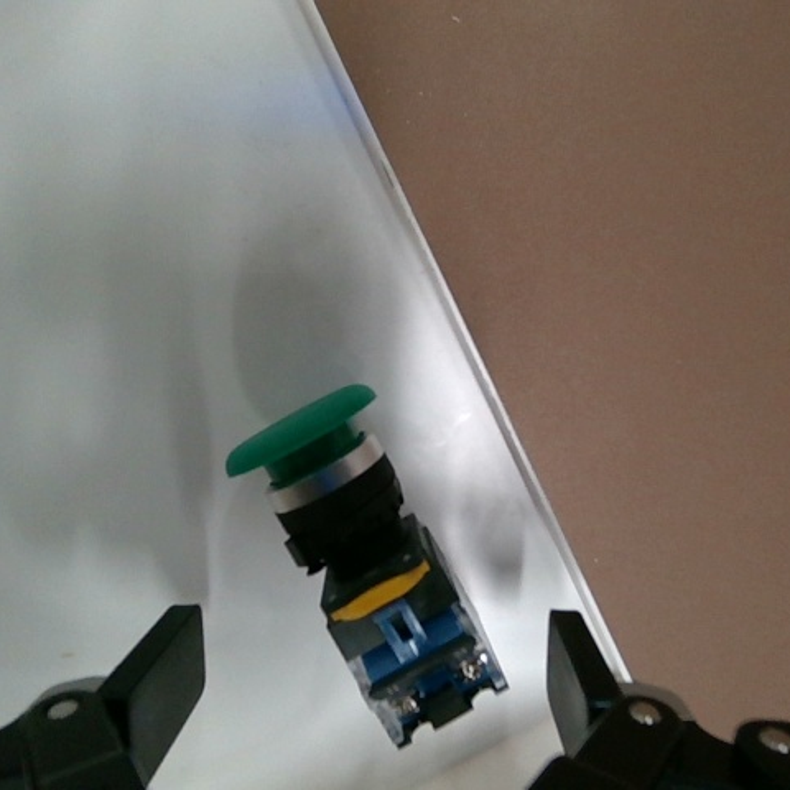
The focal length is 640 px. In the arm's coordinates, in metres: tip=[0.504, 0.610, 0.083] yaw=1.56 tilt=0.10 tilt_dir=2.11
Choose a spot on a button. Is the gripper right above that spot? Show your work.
Button: pixel (357, 552)
Spot straight below the gripper: (381, 629)
Error right in the image ≈ -0.006 m
Error up in the image ≈ 0.027 m
Image right, in the arm's axes = (cos(yaw), sin(yaw)) = (cos(1.56), sin(1.56)) = (0.011, 1.000)
Image up, in the arm's axes = (-sin(yaw), cos(yaw)) = (-1.000, 0.011)
Move = error right × image right + error up × image up = -0.006 × (0.011, 1.000) + 0.027 × (-1.000, 0.011) = (-0.027, -0.006) m
Goal = tip + move = (0.504, 0.610) + (-0.027, -0.006) = (0.477, 0.604) m
Length of the move = √((-0.027)² + (-0.006)²) = 0.028 m
Lined up (within 0.02 m)? 0.028 ≥ 0.02, so no
